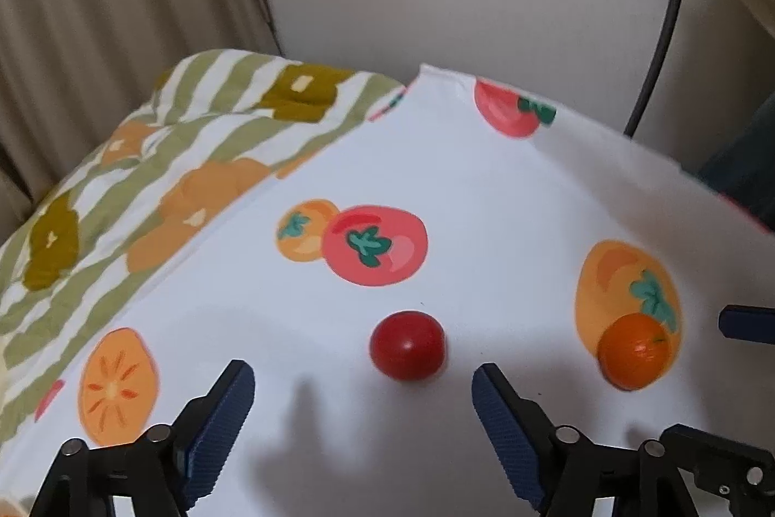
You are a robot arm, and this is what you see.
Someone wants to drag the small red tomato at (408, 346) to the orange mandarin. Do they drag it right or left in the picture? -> right
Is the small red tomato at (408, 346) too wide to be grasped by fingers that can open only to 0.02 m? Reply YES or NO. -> YES.
